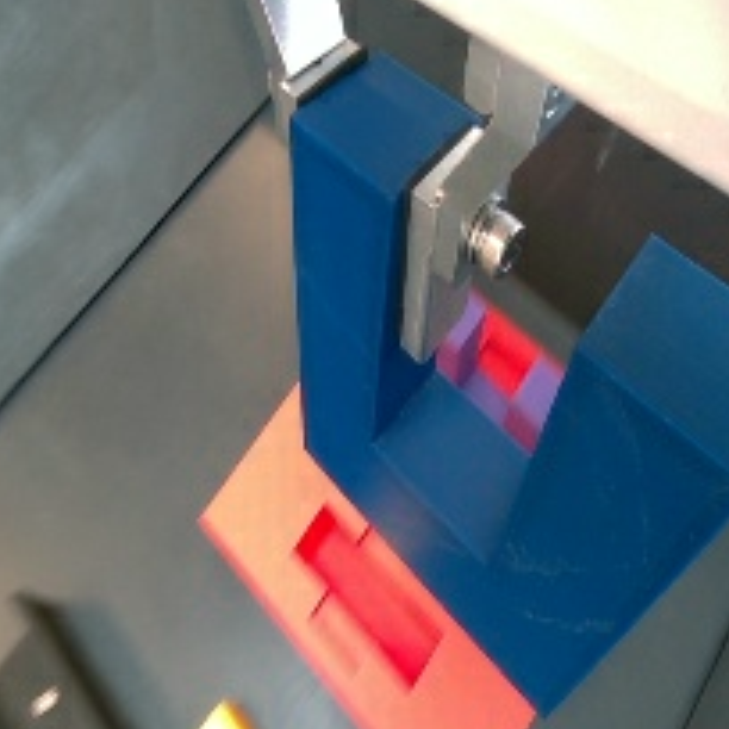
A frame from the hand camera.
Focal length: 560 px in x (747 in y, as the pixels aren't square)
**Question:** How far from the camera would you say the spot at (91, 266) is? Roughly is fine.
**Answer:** 51 centimeters

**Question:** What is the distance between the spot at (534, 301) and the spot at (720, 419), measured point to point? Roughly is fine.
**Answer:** 42 centimeters

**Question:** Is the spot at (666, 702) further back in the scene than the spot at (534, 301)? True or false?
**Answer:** False

